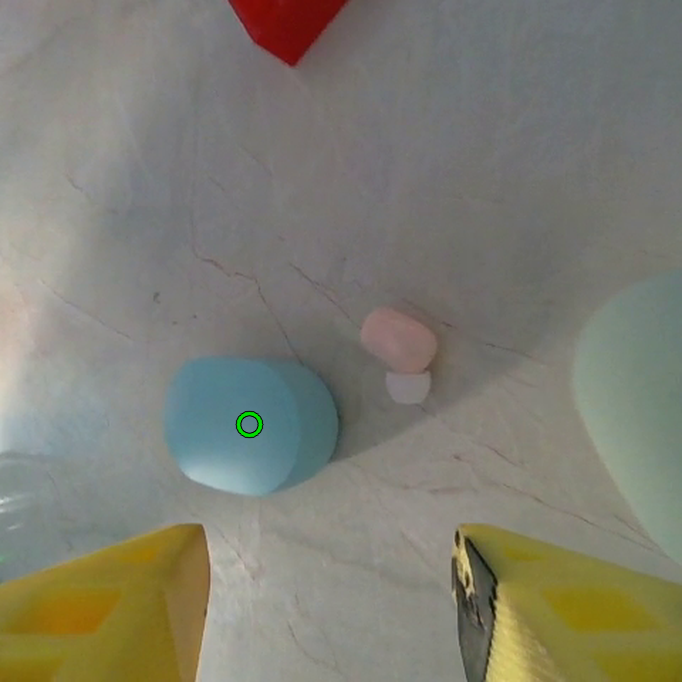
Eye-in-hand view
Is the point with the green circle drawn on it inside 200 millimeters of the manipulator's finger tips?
yes

